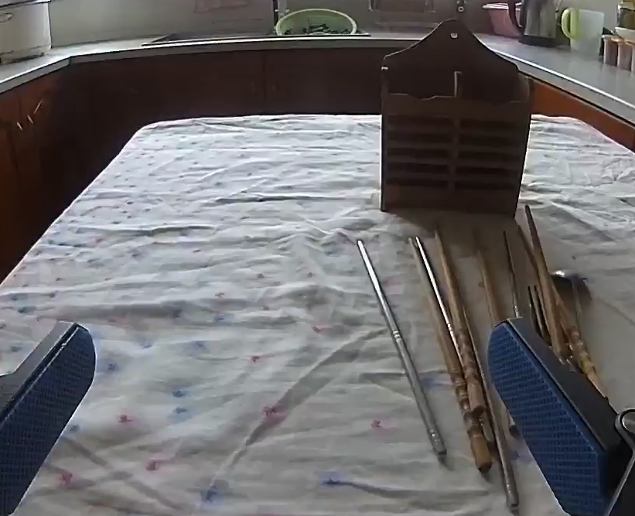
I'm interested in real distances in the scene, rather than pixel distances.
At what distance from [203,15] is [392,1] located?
823mm

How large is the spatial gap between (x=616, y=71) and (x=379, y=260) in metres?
1.127

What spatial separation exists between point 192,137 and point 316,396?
516mm

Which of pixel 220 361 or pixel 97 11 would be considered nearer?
pixel 220 361

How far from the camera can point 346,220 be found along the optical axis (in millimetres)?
444

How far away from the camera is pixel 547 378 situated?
0.085m

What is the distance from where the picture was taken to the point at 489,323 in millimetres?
316

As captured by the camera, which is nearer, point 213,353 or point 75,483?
point 75,483

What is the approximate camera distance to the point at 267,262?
1.263 ft

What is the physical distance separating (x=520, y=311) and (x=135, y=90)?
1526mm

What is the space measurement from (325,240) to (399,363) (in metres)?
0.156

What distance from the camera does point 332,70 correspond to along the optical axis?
1.488m

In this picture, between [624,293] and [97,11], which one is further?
[97,11]

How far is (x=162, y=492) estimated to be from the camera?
203 mm

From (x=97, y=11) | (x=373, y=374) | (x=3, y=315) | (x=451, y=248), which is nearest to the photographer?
(x=373, y=374)

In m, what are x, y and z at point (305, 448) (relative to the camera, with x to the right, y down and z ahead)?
(-0.005, 0.098, 0.233)

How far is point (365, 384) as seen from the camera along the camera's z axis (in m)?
0.272

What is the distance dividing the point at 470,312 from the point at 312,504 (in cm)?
18.3

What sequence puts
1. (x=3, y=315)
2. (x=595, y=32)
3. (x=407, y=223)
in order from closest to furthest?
(x=3, y=315) → (x=407, y=223) → (x=595, y=32)

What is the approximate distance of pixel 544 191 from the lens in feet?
1.637

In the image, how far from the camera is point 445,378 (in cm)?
27.3

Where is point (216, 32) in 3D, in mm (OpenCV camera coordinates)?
(-434, -968, 1875)

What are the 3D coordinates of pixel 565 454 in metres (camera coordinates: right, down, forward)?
(0.045, 0.037, 0.074)
